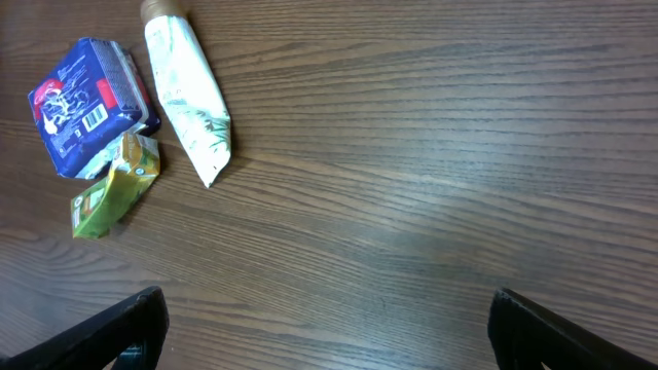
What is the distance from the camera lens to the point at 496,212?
0.914 feet

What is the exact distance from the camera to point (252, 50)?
1.205ft

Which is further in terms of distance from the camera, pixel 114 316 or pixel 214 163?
pixel 214 163

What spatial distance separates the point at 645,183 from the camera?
0.244 meters

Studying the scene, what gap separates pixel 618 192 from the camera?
250 millimetres

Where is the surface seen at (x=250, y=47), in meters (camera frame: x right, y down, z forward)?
(-0.084, -0.150, 0.369)

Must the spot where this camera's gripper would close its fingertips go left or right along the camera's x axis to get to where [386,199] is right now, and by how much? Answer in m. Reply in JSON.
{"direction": "right", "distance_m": 0.056}

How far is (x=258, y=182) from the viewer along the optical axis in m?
0.360

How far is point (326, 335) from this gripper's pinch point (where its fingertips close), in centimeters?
26.0

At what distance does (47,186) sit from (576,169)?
0.647 metres

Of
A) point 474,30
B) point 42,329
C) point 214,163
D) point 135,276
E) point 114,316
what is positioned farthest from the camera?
point 42,329

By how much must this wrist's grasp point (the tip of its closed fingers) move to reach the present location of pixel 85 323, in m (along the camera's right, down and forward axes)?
(-0.051, -0.005, -0.025)

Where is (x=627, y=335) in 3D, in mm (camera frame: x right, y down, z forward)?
(224, 113, 246)

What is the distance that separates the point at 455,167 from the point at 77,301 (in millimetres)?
519

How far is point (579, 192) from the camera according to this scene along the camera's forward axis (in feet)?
0.848

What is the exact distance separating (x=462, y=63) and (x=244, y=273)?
0.301 metres

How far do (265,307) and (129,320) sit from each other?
294 mm

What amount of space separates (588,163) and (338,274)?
0.751ft

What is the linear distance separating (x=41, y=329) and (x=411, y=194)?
56.4cm

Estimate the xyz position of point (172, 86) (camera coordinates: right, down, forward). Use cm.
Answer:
(-16.6, -10.4, 35.8)

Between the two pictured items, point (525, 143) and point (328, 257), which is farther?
point (328, 257)

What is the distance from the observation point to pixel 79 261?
0.458 m

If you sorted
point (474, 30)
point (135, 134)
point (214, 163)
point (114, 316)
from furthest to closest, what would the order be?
1. point (135, 134)
2. point (214, 163)
3. point (474, 30)
4. point (114, 316)

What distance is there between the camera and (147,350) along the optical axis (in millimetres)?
86

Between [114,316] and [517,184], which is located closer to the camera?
[114,316]

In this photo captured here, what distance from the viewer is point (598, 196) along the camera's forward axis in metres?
0.254

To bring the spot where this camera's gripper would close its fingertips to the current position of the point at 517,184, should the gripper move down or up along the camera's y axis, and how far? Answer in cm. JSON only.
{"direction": "up", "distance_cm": 3.4}
